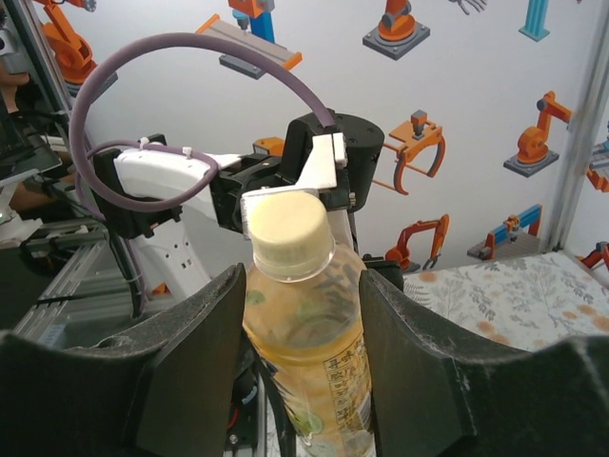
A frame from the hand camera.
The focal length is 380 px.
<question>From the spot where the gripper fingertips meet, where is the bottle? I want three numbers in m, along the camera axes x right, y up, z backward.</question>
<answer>(0.000, -0.021, 0.002)</answer>
